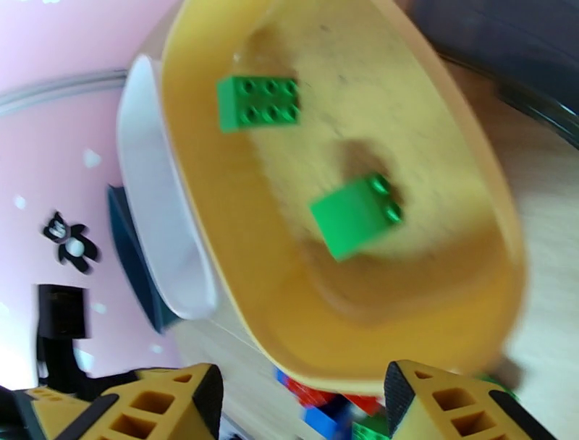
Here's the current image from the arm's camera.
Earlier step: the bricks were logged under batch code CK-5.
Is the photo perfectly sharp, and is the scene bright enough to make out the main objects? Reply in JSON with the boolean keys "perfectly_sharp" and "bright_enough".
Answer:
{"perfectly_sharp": false, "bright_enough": true}
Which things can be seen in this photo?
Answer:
There are a yellow tray, a white container, green, red and blue toy bricks, a pink surface with a black bear-like figure on it, a dark object in the corner, and yellow and black gripper fingers.
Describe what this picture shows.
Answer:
A gripper with yellow and black fingers is near a yellow tray holding two green toy bricks, with more colourful bricks and a white container nearby.
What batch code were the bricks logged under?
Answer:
The bricks were logged under batch code CK-5.
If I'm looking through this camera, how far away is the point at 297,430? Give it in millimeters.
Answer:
about 321 mm
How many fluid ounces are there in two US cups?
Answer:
16 US fluid ounces
